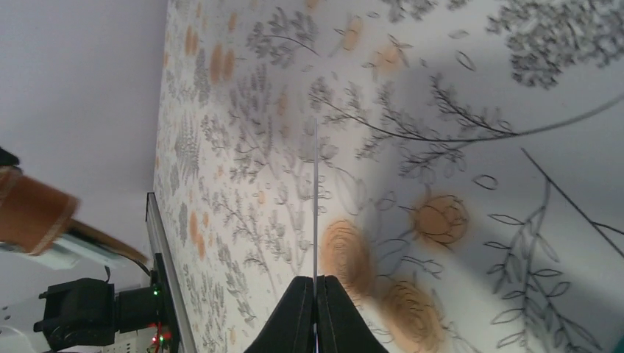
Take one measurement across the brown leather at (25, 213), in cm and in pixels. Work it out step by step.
True span ≈ 2.0 cm
Endpoints: (11, 242), (41, 183)
Span in pixels = √((41 − 11)² + (242 − 183)²) = 66 px
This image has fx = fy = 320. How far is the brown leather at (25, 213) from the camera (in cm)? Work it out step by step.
Distance = focal length × true span ÷ span in pixels = 320 × 2.0 ÷ 66 = 9.7 cm
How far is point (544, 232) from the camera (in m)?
0.082
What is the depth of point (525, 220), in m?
0.085
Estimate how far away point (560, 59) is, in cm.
7.9
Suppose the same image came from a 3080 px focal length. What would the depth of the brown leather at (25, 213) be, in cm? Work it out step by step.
Distance = focal length × true span ÷ span in pixels = 3080 × 2.0 ÷ 66 = 93.3 cm
